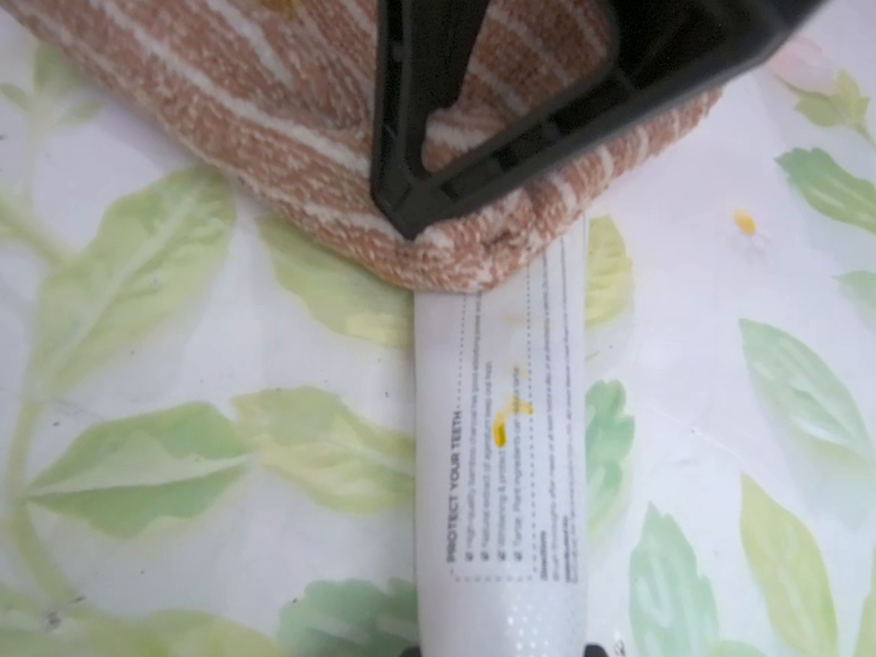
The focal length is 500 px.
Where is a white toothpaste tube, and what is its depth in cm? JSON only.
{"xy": [500, 342], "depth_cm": 11.4}
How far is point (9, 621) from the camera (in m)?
0.085
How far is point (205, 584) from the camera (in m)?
0.093
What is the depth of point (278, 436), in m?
0.104
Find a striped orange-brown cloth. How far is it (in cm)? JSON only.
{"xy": [235, 46], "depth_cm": 11.4}
